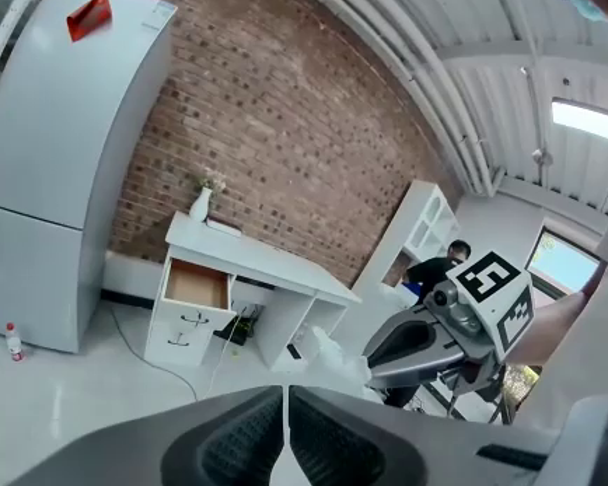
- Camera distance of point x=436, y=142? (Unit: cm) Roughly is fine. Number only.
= 231
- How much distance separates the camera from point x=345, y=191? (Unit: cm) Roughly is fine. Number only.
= 191
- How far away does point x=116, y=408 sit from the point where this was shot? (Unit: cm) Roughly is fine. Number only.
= 58
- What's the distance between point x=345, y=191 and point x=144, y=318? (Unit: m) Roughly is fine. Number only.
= 1.93
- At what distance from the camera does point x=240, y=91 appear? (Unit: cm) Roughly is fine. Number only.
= 126
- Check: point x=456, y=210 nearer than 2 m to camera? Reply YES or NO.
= NO
